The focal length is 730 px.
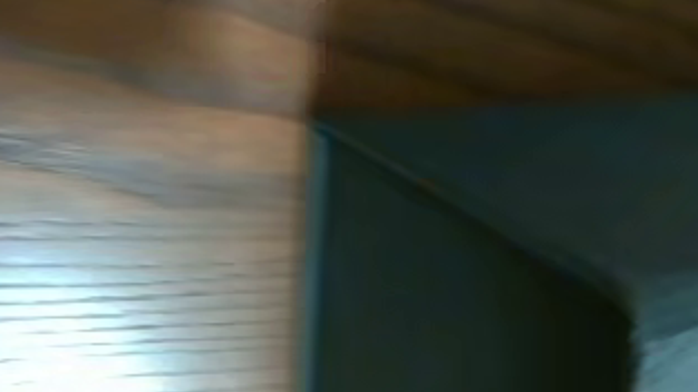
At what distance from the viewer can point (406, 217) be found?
11.5 cm

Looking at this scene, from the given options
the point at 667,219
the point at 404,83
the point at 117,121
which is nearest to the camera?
the point at 667,219

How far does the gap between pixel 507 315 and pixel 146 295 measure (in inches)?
2.93

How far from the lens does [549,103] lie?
0.168m

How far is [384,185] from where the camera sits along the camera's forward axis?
4.74 inches

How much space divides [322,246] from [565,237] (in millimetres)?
67

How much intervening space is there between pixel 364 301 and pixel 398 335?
0.013 metres

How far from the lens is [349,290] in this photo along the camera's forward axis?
0.137 metres

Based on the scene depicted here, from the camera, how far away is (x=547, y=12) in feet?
0.529

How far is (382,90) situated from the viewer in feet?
0.485

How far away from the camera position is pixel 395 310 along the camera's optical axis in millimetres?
120

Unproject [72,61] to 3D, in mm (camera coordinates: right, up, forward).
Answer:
(-45, 22, 117)

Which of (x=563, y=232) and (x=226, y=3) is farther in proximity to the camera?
(x=226, y=3)

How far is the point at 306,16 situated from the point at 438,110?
0.037m

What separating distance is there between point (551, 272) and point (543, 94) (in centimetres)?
9.1

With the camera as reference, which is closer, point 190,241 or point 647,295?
point 647,295

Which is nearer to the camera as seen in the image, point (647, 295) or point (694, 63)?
point (647, 295)

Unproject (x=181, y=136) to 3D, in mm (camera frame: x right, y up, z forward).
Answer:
(-30, 11, 131)

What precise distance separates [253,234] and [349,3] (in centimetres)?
4.9

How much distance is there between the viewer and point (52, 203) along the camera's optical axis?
12.4 cm

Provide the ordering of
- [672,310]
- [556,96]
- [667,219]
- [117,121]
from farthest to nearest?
[556,96] → [117,121] → [667,219] → [672,310]

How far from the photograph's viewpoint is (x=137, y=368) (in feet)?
0.469

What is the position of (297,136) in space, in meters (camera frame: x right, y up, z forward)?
(-0.010, 0.011, 0.142)
